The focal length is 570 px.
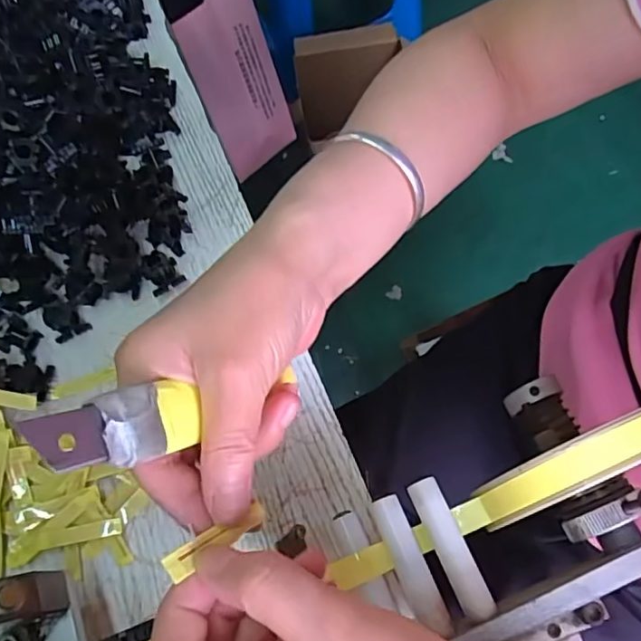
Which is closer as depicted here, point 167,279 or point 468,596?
point 468,596

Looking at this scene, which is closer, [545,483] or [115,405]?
[115,405]

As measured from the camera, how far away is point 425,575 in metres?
0.26

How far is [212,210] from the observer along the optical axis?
15.75 inches

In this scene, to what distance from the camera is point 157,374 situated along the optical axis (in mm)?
209

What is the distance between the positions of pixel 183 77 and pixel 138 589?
35.3 cm

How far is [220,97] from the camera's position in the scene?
0.78 m

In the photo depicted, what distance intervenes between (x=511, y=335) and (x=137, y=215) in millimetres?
325

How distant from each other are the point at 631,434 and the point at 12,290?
0.36m

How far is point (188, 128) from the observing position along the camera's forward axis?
425mm

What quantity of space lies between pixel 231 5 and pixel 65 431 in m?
0.66

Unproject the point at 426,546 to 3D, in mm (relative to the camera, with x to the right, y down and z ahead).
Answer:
(50, 107, 268)

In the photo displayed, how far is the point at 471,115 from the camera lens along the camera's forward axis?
0.30 m

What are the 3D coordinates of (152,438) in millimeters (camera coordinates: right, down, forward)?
(-56, 40, 192)

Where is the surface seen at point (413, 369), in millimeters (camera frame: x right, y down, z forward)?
(85, 45, 526)

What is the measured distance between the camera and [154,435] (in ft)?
0.63

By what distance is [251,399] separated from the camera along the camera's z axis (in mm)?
206

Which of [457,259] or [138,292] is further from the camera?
[457,259]

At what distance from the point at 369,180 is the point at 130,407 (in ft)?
0.48

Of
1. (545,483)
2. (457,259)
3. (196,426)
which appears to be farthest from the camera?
(457,259)

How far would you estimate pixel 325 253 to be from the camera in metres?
0.24

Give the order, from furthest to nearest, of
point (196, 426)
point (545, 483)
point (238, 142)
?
point (238, 142), point (545, 483), point (196, 426)

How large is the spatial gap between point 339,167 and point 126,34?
0.29 metres
